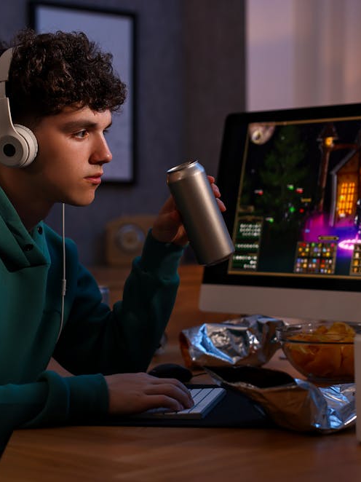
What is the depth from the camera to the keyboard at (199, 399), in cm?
105.6
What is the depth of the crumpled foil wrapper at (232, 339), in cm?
149.7
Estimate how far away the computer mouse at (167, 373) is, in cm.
135.4
